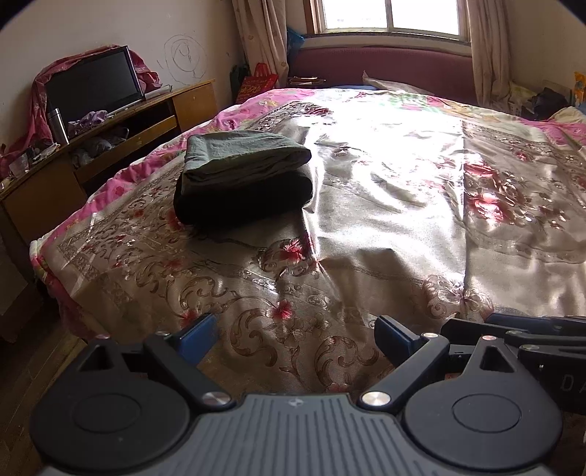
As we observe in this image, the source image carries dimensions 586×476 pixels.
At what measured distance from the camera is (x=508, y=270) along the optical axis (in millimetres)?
252

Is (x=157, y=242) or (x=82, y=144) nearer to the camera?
(x=157, y=242)

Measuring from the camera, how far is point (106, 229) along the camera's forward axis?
18.05 inches

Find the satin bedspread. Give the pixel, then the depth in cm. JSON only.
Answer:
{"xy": [403, 164], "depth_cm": 49.9}

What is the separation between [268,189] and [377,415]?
374 mm

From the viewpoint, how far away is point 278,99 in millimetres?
1113

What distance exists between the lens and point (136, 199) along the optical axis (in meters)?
0.55

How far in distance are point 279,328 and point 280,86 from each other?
232.9cm

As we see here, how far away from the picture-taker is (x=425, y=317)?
242 mm

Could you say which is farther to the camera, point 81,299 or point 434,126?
point 434,126

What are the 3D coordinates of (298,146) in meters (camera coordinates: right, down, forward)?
(0.006, -0.163, 0.396)

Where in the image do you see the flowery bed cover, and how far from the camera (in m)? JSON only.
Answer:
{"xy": [385, 204], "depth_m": 0.390}

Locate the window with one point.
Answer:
(390, 16)

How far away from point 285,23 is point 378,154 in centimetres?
222.0

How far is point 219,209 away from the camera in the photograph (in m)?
0.39

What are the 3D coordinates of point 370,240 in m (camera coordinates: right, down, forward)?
(0.092, -0.016, 0.325)

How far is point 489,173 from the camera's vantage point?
18.37 inches

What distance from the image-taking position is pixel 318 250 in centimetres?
32.8

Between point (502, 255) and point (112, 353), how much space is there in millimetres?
384

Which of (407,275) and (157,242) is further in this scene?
(157,242)
